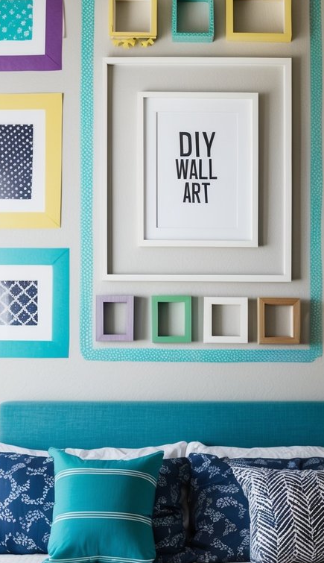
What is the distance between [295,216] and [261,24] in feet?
2.31

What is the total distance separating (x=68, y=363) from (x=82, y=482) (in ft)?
1.93

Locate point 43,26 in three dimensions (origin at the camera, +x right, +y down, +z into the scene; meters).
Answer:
(-0.43, -0.92, 2.66)

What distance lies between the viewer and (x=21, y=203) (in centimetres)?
267

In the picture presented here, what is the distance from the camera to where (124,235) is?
105 inches

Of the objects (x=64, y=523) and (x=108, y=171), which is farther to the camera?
(x=108, y=171)

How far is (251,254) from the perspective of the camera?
8.64 ft

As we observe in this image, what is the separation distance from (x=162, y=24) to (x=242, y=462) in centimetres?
155

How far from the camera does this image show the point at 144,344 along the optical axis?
265 centimetres

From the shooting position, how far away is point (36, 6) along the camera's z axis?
2654 millimetres

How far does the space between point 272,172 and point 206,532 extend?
1.24m

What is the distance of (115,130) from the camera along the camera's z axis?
2649 mm

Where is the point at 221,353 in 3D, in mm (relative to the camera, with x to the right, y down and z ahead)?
(214, 259, 2631)

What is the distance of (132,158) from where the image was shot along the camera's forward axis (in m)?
2.65

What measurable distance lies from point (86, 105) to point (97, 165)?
0.73 ft

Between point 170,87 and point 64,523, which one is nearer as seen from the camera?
point 64,523

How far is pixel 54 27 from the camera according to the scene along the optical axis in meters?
2.65

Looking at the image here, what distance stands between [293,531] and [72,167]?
1.44 metres

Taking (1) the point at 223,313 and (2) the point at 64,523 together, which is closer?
(2) the point at 64,523

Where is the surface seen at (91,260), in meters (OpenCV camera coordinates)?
(-0.25, -0.08, 2.66)

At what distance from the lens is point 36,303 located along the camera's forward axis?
8.77 feet
